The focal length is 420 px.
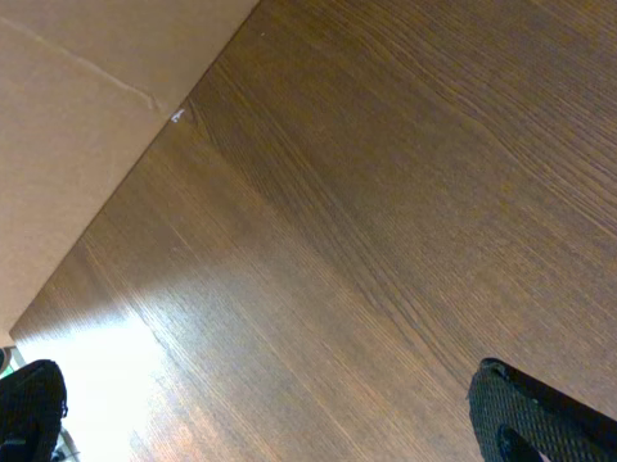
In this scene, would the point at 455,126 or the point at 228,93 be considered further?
the point at 228,93

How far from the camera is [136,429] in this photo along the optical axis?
18.07 inches

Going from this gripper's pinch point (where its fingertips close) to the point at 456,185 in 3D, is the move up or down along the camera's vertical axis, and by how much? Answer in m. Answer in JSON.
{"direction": "up", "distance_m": 0.073}

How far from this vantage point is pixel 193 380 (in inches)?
17.29

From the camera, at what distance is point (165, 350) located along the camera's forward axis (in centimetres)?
45.2

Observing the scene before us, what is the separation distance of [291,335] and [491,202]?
216mm

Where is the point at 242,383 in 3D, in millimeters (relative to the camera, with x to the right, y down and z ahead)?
(-68, 156, 421)

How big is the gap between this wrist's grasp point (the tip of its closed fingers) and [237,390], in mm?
359

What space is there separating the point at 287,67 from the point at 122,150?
0.202m

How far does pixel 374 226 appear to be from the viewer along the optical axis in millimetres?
389

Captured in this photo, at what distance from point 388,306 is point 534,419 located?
308mm

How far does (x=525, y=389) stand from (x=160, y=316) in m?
0.435

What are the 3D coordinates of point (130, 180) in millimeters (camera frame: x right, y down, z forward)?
(-212, -60, 480)

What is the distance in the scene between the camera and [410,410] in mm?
370

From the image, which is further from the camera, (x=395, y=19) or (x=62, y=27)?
(x=395, y=19)

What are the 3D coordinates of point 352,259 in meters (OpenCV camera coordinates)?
(0.040, 0.027, 0.394)

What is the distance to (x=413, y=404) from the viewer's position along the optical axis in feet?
1.212

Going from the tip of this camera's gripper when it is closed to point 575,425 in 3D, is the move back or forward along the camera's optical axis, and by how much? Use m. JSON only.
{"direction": "back", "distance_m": 0.027}

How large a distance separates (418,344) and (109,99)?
14.42 inches

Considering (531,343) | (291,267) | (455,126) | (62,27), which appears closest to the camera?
(62,27)

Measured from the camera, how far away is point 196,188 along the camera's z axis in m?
0.451

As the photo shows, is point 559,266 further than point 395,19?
No

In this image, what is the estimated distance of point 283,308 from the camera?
0.412 meters

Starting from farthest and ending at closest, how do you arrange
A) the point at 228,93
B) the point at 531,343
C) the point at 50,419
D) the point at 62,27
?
the point at 228,93, the point at 531,343, the point at 62,27, the point at 50,419

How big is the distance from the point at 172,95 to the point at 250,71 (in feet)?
0.292

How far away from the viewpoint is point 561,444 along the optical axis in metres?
0.071

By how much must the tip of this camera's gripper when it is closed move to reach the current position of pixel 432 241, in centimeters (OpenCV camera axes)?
(11.6, -2.4, 27.8)
